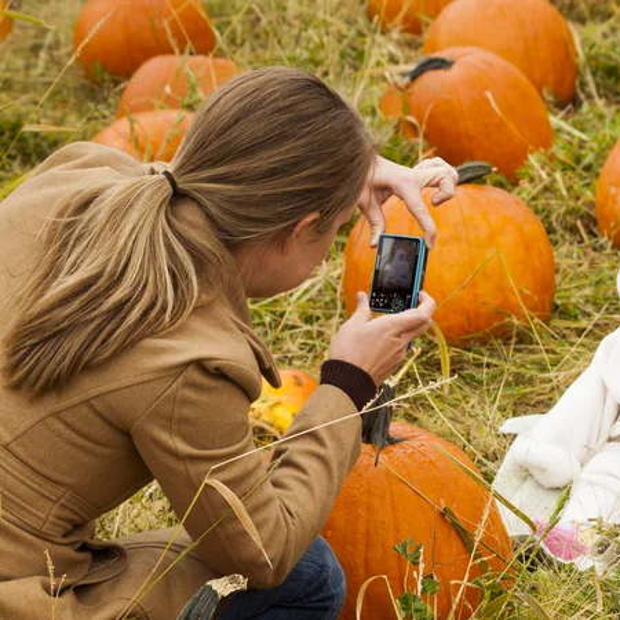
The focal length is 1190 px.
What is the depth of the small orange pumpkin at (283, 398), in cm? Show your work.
Endpoints: (299, 369), (260, 427)
Physical size ≈ 22.8 cm
Size in pixels = √((299 - 260)² + (427 - 369)²) = 70 px
Distance from the camera = focal length × physical size / size in pixels = 1190 × 22.8 / 70 = 387.6 cm
